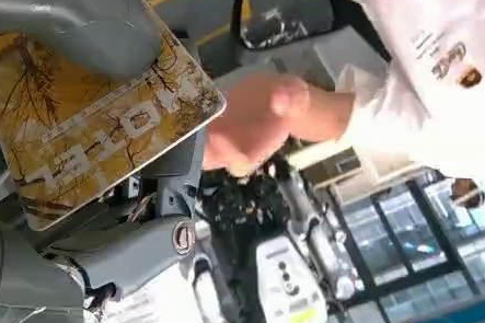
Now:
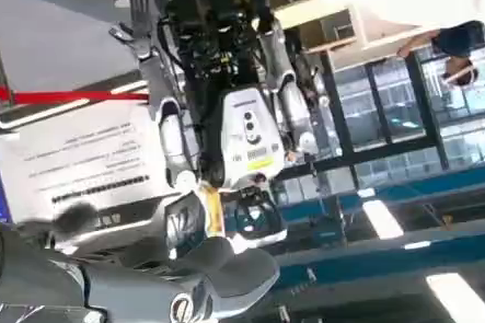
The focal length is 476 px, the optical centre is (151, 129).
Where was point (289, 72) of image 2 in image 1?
[313, 216]
